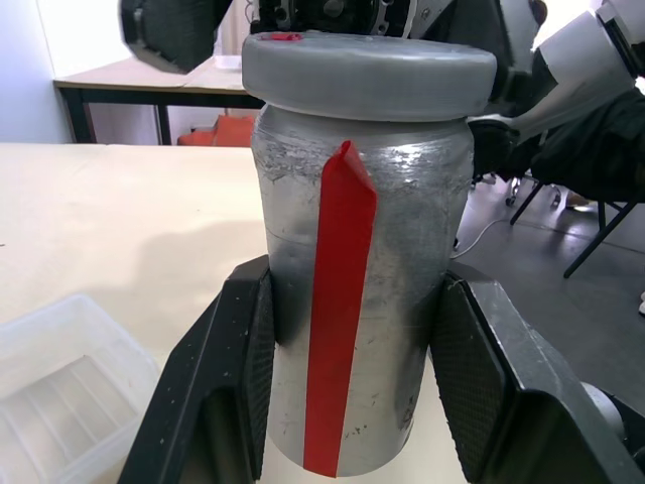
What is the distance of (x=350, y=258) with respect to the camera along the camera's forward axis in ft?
0.23

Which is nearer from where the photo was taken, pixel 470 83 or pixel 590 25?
pixel 470 83

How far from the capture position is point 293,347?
0.09m

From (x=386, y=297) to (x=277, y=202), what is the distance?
27mm

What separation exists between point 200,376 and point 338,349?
30 mm

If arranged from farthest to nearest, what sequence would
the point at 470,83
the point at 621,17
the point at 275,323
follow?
the point at 621,17 → the point at 275,323 → the point at 470,83

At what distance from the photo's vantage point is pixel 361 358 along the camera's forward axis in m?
0.08

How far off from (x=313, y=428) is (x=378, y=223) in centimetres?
5.4

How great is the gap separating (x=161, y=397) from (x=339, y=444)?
0.05m

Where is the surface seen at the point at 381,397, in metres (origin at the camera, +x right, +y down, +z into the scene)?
(0.013, 0.035, 0.089)

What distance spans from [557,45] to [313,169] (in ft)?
1.01

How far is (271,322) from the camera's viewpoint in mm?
86

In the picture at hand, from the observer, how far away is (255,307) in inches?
2.82

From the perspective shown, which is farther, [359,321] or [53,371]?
[53,371]

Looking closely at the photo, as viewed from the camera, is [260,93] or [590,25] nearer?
[260,93]

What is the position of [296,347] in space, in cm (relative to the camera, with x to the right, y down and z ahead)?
(-0.5, 2.3, 8.5)

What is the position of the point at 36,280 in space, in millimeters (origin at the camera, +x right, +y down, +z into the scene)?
(-271, 36, 373)

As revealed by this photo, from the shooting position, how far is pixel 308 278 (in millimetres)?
76

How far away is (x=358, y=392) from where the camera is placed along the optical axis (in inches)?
3.41

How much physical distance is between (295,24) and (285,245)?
91mm

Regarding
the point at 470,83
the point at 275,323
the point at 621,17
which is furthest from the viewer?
the point at 621,17

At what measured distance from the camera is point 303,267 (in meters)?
0.07

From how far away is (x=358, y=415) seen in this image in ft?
0.29
